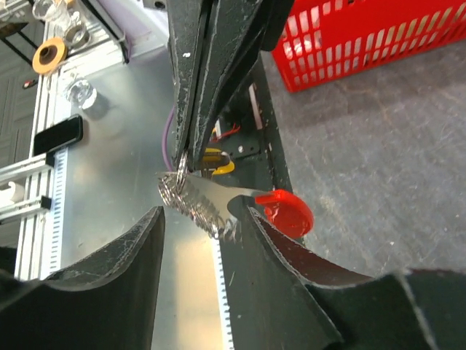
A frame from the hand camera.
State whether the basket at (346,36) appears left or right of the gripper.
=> right
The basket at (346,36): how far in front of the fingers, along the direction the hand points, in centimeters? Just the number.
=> 37.4
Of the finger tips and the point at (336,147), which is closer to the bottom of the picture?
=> the finger tips
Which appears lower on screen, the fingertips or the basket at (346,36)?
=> the fingertips
